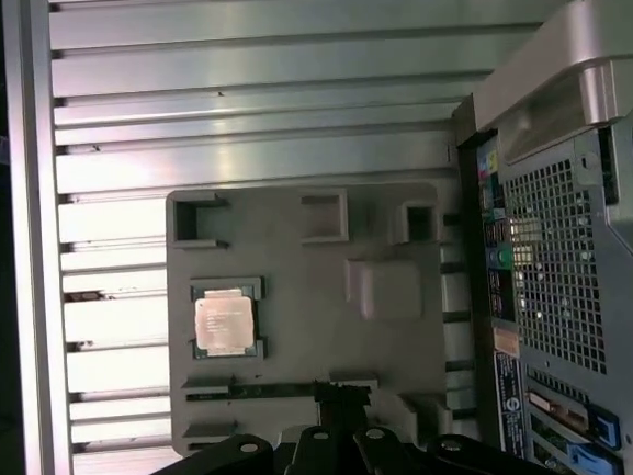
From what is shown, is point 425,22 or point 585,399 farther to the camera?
point 425,22

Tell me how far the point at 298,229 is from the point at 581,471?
0.764 feet

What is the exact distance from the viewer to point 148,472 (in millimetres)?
341

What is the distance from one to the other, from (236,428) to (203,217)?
16.7cm

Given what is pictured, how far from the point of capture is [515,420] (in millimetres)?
334

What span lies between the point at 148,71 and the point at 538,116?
0.292 meters

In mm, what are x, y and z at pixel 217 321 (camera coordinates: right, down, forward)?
(-74, 63, 326)

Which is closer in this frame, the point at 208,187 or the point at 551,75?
the point at 551,75

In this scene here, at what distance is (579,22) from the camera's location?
196 mm

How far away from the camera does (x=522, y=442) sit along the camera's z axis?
1.091 feet

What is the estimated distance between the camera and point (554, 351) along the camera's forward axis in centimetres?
25.9

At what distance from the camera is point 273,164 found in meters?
0.354

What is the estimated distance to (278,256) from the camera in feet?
1.129

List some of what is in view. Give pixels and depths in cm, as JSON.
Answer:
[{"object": "ribbed aluminium table", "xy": [249, 68], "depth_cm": 35.7}, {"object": "cpu", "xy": [226, 321], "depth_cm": 32.6}]

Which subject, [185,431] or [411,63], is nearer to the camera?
[185,431]

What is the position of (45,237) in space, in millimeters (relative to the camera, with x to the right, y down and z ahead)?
(-217, 0, 343)

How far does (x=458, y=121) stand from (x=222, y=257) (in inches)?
8.35

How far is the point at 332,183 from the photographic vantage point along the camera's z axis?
0.354 metres
